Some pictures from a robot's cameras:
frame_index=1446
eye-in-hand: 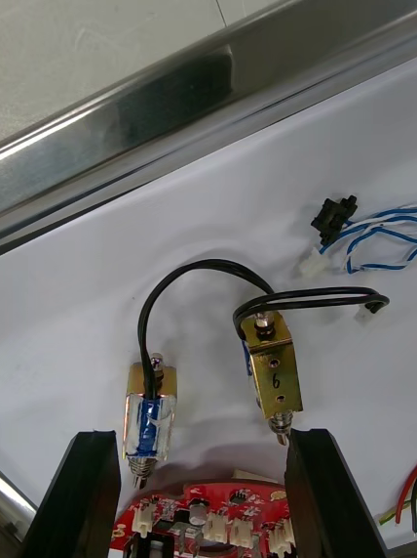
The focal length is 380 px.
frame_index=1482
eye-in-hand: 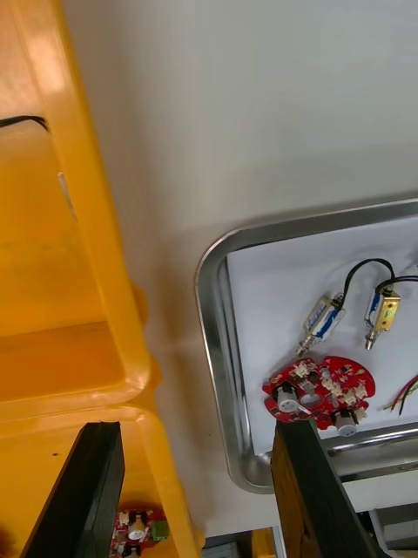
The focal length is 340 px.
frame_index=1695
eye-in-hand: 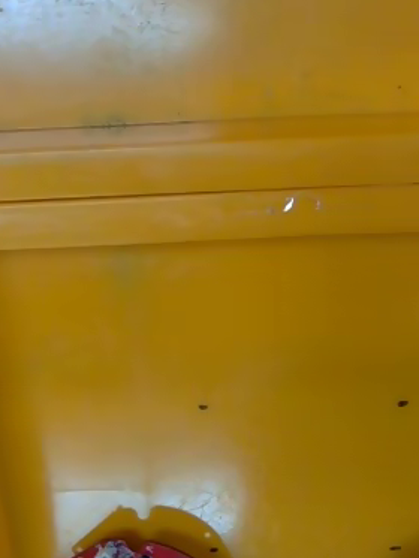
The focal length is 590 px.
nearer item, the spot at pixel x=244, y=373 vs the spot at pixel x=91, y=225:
the spot at pixel x=91, y=225
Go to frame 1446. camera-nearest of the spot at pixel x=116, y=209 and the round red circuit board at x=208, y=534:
the spot at pixel x=116, y=209
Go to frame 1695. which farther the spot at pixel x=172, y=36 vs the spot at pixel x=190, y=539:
the spot at pixel x=190, y=539
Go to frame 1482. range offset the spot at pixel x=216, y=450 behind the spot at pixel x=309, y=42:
135 millimeters
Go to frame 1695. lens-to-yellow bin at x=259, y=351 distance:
268 millimeters
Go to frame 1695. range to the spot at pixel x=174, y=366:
272 millimeters
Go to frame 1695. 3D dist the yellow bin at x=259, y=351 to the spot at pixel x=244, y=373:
13 millimeters
